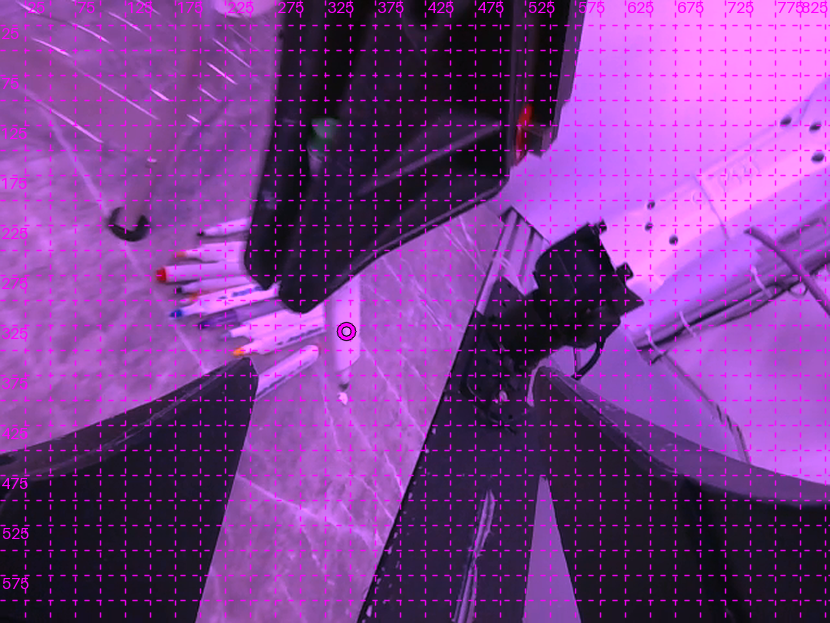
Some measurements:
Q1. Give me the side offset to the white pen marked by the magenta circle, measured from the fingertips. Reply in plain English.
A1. From here, 1.8 cm to the left.

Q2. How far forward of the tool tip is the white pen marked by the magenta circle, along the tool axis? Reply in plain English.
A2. Around 3.0 cm to go.

